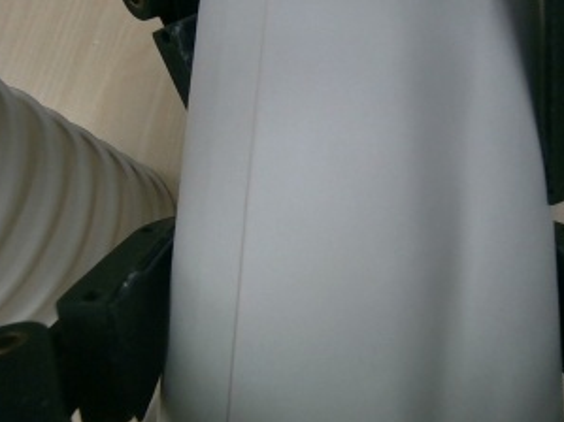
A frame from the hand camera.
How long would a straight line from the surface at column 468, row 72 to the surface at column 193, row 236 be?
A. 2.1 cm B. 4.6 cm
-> B
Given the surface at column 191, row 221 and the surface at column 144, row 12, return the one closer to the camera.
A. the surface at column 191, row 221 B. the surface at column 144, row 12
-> A
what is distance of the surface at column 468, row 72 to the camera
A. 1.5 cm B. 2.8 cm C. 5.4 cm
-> C
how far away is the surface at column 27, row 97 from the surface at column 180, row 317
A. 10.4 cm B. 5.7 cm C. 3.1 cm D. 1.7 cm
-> A
